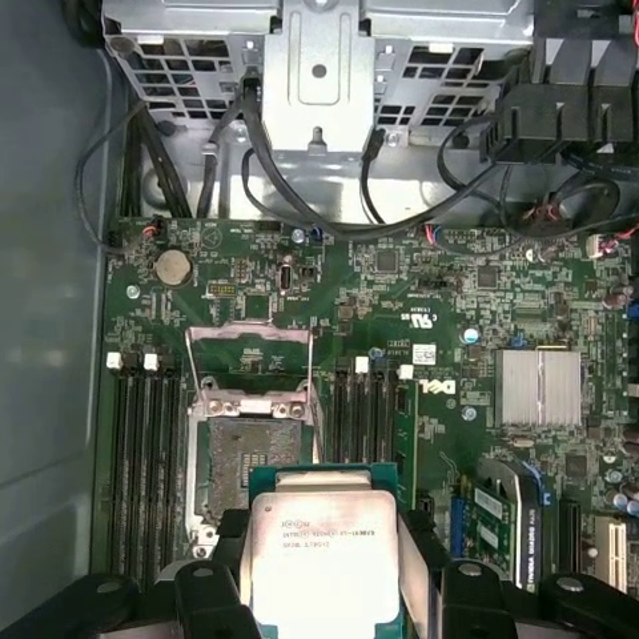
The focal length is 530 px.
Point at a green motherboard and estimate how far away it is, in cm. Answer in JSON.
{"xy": [424, 345], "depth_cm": 30.2}
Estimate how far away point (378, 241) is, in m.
0.307
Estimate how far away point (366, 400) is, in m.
0.294
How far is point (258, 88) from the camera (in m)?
0.254
